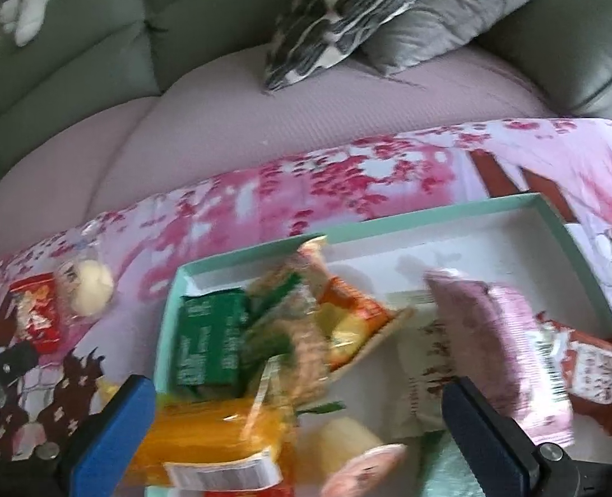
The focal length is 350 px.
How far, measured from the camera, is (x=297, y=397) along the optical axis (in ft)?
0.517

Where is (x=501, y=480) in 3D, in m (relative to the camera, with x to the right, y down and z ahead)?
(0.050, 0.057, 0.062)

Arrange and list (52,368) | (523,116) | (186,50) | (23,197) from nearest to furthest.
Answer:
(52,368)
(523,116)
(23,197)
(186,50)

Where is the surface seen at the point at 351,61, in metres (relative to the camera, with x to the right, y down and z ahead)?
(0.070, -0.285, 0.467)

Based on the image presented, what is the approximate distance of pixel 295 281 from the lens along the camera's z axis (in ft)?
0.622

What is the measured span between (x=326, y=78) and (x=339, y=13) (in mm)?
102

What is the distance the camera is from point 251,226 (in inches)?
12.06

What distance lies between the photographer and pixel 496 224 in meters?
0.239

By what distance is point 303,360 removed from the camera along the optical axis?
16.5 cm

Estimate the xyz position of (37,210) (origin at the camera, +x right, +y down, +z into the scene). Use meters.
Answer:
(-0.539, -0.089, 0.538)

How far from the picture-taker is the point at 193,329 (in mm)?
217

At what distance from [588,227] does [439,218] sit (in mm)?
145

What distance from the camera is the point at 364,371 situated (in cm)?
19.9

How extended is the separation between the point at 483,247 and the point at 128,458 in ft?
0.830

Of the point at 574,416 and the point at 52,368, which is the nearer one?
the point at 574,416

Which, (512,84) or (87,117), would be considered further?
(87,117)

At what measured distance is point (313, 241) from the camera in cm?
23.4

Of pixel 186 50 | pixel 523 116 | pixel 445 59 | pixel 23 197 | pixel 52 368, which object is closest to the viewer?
pixel 52 368

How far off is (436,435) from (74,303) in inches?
12.03

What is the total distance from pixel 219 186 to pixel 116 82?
0.756 meters

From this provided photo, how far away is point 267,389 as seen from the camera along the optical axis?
14.8 centimetres

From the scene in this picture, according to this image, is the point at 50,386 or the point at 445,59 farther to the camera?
the point at 445,59

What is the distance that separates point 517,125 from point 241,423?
39.7cm
